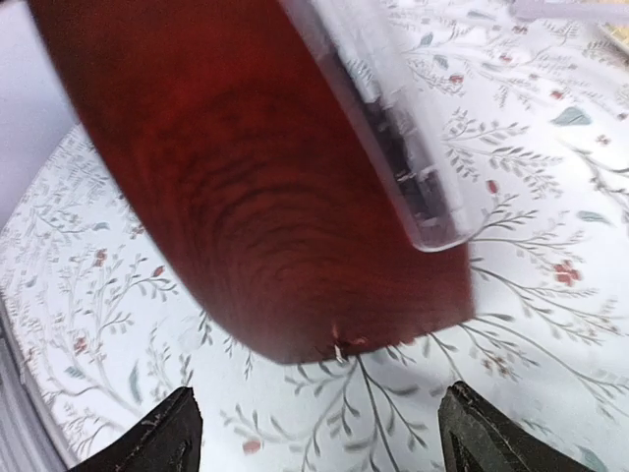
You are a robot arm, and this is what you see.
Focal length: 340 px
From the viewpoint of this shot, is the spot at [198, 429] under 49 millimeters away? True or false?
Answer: False.
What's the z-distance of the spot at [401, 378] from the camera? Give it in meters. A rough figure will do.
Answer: Its depth is about 0.14 meters.
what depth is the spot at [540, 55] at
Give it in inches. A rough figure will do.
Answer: 8 inches or so.
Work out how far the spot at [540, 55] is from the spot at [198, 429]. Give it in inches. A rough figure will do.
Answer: Roughly 13 inches in a straight line.
